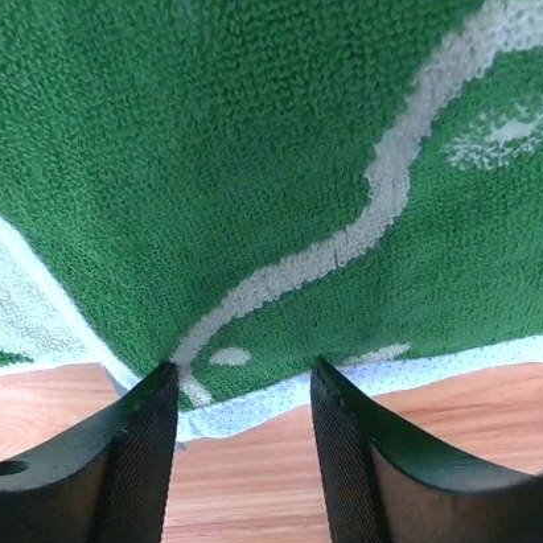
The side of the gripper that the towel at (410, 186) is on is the right.
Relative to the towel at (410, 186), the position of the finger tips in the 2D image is lower.
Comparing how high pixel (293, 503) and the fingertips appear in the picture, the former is lower.
